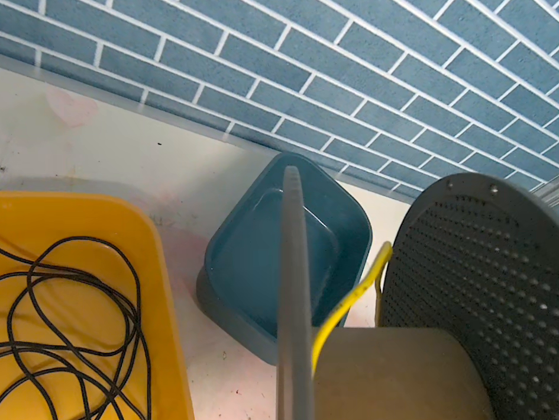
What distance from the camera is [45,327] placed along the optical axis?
34.8cm

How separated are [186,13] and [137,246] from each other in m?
0.26

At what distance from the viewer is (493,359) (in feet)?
0.38

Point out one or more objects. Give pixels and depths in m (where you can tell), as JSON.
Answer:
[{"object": "thin yellow cable", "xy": [345, 307]}, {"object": "yellow bin", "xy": [173, 324], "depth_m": 0.337}, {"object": "dark blue bin", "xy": [252, 263], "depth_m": 0.486}, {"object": "brown cardboard core", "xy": [406, 417], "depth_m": 0.114}]

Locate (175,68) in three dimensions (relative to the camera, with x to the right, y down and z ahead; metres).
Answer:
(-0.133, -0.168, 0.522)

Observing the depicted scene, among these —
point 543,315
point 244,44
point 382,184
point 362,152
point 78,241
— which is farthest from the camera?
point 382,184

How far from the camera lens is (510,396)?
10.5 centimetres

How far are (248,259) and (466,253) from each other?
37.2 centimetres

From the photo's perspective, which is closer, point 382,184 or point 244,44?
point 244,44

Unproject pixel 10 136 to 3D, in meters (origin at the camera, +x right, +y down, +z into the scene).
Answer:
(-0.275, -0.070, 0.423)

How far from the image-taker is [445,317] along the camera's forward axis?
5.62 inches

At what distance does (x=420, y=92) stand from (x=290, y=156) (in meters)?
0.22

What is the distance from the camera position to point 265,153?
1.976 feet

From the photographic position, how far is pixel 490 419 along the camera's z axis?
113 millimetres

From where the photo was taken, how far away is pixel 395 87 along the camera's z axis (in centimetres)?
56.8

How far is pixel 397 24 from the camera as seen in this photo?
1.608 feet

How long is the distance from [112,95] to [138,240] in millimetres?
238

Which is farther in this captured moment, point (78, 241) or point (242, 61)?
point (242, 61)
